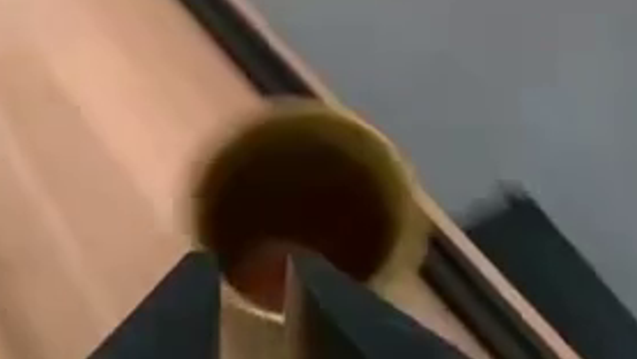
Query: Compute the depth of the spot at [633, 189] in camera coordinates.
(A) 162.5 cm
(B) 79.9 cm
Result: A
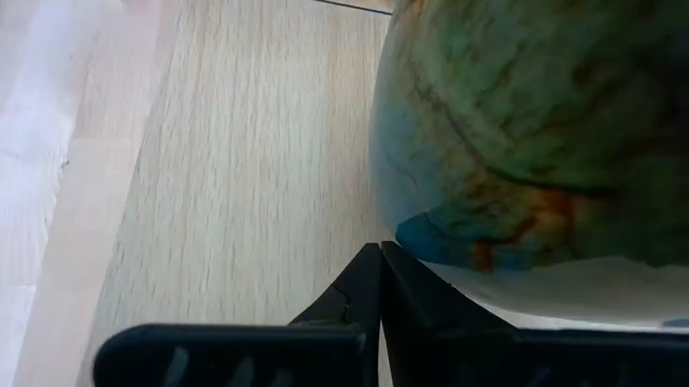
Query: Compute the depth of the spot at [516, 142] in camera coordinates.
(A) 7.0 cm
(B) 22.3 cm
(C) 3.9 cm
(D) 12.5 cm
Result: A
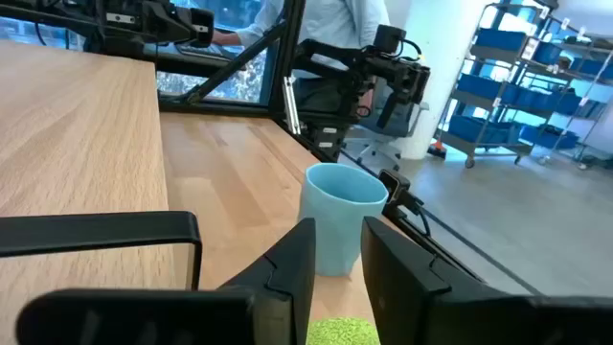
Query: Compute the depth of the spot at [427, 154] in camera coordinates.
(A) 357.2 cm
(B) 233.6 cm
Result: A
